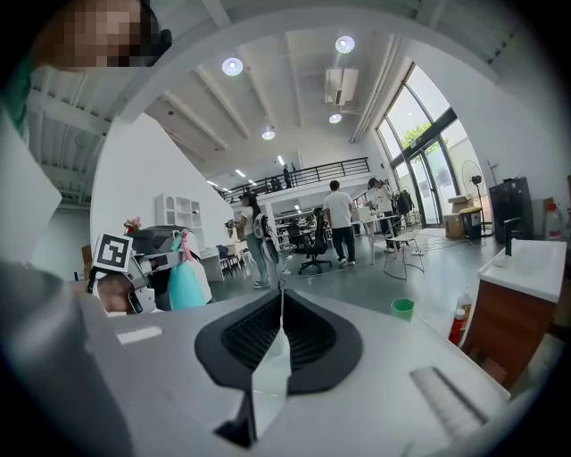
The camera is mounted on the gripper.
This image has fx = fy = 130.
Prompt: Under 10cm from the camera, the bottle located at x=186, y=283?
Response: no

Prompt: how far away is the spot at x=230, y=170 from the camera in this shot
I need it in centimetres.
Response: 646.1cm

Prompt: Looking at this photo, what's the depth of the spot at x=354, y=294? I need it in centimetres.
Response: 128.0cm

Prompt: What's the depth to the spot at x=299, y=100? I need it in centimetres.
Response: 403.9cm

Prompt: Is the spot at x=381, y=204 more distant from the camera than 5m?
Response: no

